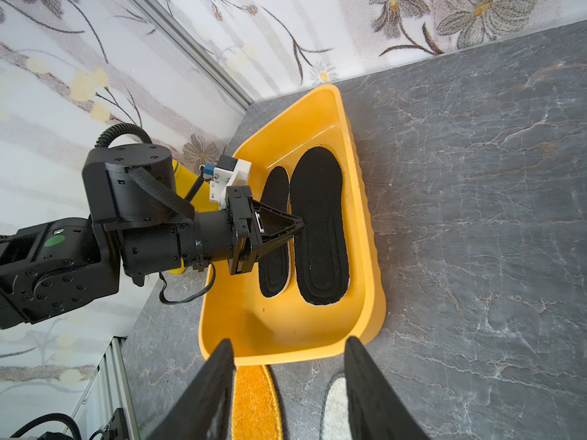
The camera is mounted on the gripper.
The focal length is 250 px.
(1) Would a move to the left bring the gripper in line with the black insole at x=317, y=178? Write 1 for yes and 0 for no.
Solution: 0
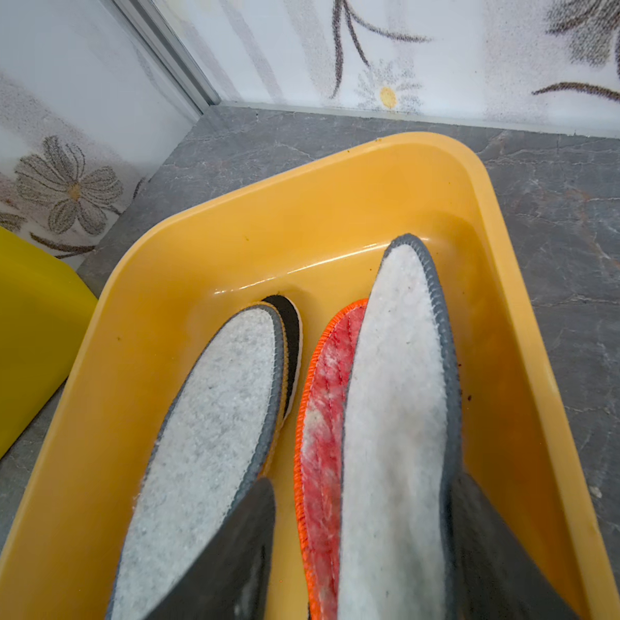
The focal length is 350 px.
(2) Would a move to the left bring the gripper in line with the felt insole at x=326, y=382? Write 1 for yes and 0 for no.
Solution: 1
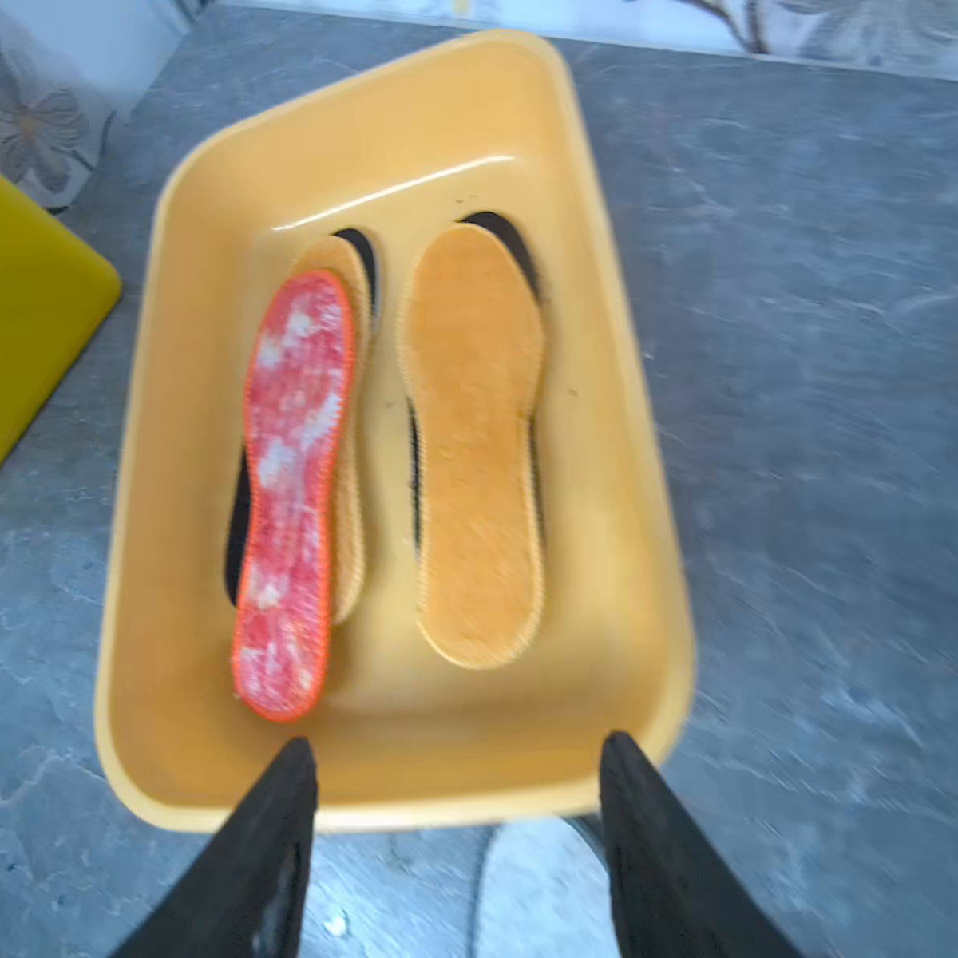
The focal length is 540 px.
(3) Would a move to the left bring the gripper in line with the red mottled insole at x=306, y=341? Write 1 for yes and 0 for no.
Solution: 1
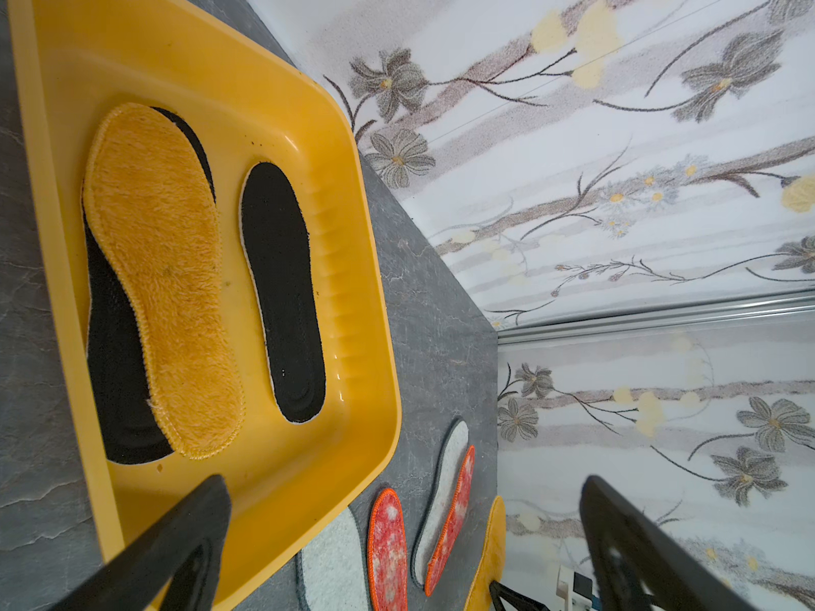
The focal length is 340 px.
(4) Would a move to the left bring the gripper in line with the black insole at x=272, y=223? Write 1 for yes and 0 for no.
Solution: 1
